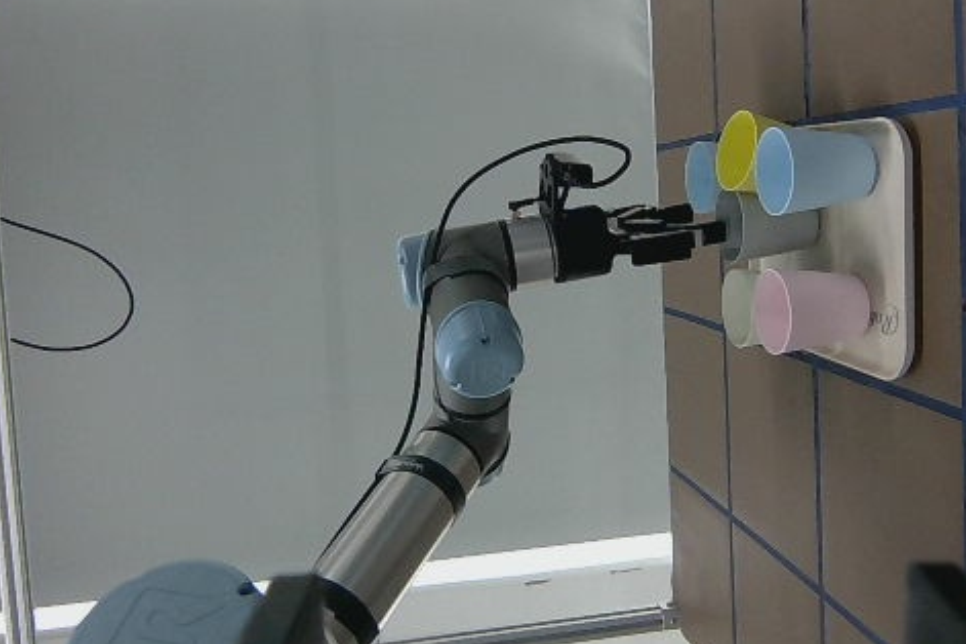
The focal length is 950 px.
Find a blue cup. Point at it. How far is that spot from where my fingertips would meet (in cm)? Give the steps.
Where the fingertips would meet: at (609, 589), depth ~ 16.0 cm
Blue cup: at (811, 169), depth ~ 80.2 cm
Ahead = object depth - fingertip depth = 80.2 - 16.0 = 64.2 cm
Right of the fingertips ~ 21.6 cm
Down from the fingertips ~ -12.2 cm
Straight-line distance = sqrt(ahead**2 + right**2 + down**2) = sqrt(64.2**2 + 21.6**2 + (-12.2)**2) = 68.8 cm
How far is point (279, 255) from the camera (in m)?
2.56
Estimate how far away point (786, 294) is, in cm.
83.1
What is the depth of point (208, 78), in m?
2.50
